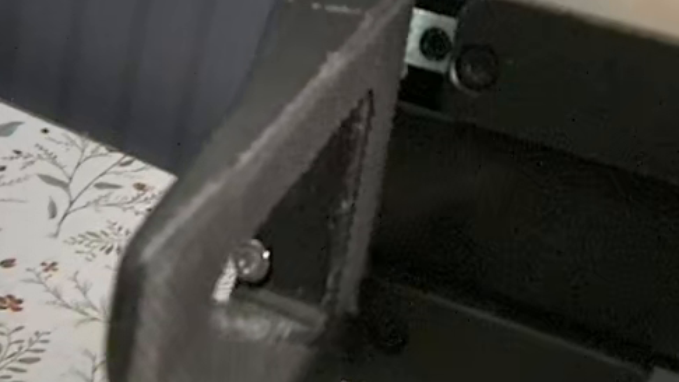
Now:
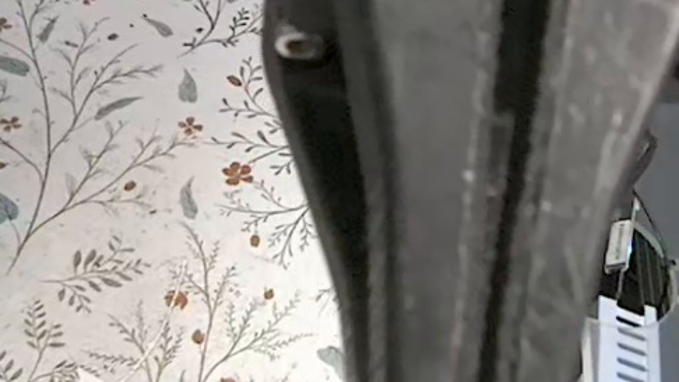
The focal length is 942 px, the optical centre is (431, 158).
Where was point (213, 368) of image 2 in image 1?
out of view
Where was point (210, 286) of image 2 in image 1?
out of view
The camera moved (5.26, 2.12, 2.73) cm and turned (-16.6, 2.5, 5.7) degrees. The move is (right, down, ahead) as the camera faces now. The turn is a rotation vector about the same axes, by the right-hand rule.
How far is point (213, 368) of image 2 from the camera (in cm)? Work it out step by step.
Same point in image 1: out of view, so can't triangulate
Estimated depth ≈ 47.9 cm
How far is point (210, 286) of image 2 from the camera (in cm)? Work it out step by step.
Same point in image 1: out of view, so can't triangulate
Estimated depth ≈ 51.5 cm
